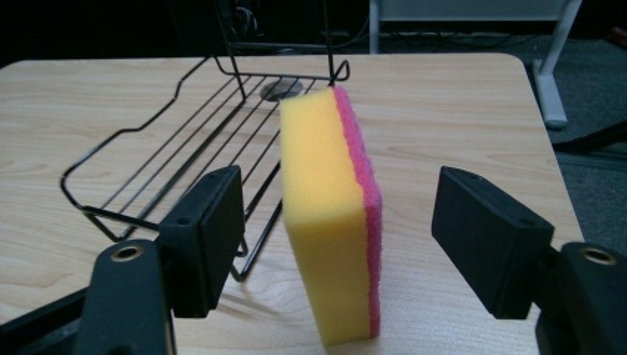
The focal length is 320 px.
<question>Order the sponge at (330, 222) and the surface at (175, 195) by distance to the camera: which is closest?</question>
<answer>sponge at (330, 222)</answer>
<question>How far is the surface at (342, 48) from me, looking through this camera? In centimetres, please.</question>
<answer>186.6</answer>
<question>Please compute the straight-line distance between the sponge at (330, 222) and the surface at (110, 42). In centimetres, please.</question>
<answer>157.9</answer>
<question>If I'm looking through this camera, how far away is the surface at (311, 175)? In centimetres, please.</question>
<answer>10.3</answer>
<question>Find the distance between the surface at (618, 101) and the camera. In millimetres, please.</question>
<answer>1258</answer>
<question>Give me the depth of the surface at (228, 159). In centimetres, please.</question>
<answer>29.4</answer>
